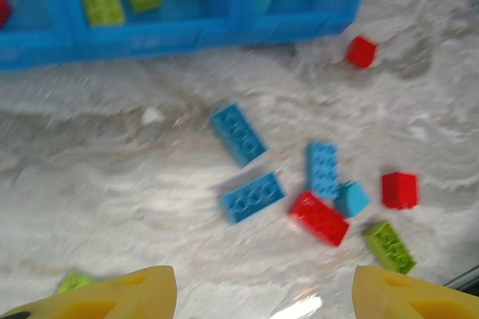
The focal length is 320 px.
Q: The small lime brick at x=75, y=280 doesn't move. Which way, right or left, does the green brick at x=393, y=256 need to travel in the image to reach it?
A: left
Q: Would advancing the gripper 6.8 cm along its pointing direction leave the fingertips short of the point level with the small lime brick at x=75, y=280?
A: Yes.
